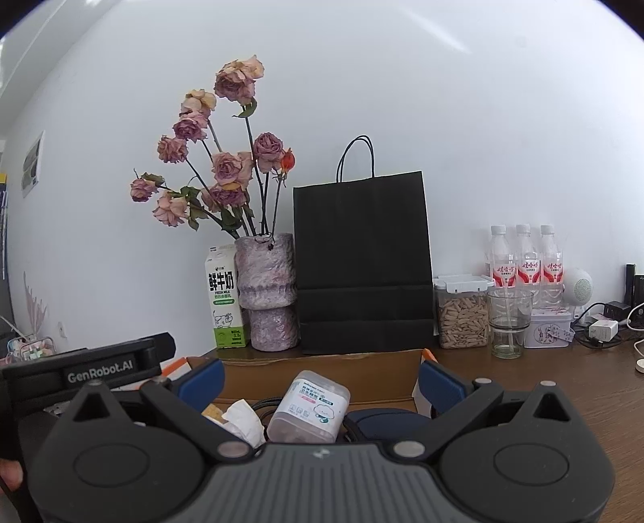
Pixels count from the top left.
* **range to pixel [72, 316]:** 104 cm.
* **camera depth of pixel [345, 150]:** 60 cm.
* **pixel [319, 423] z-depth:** 26 cm.
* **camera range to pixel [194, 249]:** 77 cm.
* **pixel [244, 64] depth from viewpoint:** 36 cm.
